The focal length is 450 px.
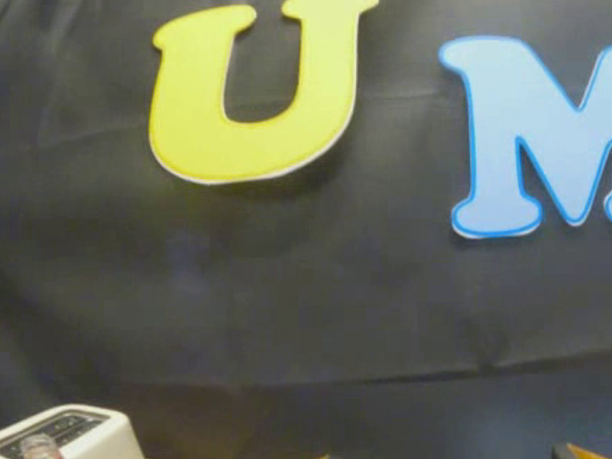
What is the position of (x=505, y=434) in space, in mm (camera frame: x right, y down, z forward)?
(136, 171, 267)

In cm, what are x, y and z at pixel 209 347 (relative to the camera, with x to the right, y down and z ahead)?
(-13.8, 17.5, 58.0)

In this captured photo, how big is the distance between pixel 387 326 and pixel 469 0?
543 mm

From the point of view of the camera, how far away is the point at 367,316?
0.544 metres

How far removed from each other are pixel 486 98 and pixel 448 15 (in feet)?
0.539

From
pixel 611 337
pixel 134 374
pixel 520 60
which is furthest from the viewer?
pixel 134 374

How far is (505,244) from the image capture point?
0.501 metres

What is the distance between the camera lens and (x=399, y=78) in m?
0.552

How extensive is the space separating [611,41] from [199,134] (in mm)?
620

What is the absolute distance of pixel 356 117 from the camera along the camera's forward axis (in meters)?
0.557

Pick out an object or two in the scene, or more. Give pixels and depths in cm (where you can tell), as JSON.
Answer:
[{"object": "black electric oven", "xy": [502, 447], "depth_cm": 24.7}, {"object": "white toaster", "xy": [71, 454]}]

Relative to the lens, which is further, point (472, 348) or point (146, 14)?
point (146, 14)

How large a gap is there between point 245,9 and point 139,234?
1.358ft

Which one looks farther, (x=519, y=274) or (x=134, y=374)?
(x=134, y=374)

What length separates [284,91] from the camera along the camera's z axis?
1.956 feet

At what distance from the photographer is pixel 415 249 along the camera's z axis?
1.747 feet

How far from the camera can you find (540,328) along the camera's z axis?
0.480 metres

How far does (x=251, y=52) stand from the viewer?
2.027 feet
